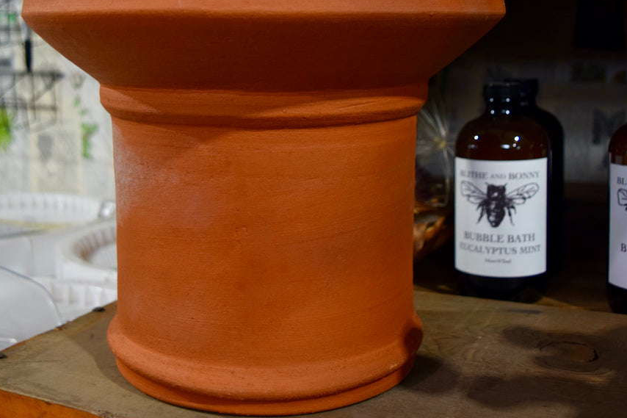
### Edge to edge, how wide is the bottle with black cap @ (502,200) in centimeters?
Approx. 7.3 cm.

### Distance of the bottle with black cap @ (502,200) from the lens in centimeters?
Approx. 83.3 cm.

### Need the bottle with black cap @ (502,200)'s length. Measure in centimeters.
Approx. 17.2 cm.

